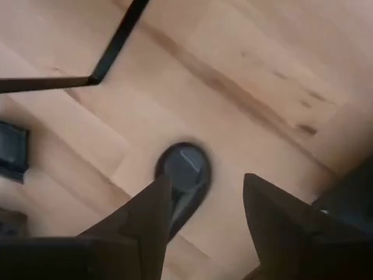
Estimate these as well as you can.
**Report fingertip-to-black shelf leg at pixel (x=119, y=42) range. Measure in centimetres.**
15.1

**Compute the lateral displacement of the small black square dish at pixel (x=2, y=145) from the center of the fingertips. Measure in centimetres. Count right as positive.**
-19.6

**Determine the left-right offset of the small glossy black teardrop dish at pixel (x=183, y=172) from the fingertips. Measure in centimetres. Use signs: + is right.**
-1.2

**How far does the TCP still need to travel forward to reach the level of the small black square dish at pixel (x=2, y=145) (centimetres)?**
13.8

